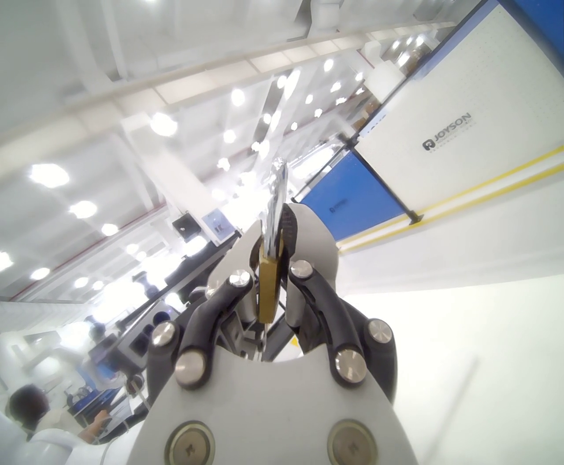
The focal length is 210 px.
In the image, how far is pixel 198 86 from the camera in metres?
2.625

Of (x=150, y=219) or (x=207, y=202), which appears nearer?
(x=207, y=202)

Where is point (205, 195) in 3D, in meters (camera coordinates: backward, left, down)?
(-2.650, 0.881, -0.357)

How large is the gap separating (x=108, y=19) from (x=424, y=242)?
3607 mm

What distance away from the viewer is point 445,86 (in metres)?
1.464

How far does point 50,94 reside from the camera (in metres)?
2.017

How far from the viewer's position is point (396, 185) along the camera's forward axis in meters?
2.228

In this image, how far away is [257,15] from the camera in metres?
2.937

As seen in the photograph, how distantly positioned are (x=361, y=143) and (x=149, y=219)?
4449mm

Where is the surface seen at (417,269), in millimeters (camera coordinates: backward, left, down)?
(-1613, -1112, 351)

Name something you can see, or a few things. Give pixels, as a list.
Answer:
- shackle (278, 198)
- brass padlock (269, 282)

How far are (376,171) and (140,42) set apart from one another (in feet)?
10.051

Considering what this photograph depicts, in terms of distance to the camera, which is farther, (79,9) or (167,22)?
(167,22)

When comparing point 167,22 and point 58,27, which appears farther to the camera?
point 167,22

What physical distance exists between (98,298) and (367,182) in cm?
677.7

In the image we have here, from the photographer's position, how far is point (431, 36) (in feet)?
15.965

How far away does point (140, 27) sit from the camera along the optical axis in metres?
2.175

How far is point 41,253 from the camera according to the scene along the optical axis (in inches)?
134.45
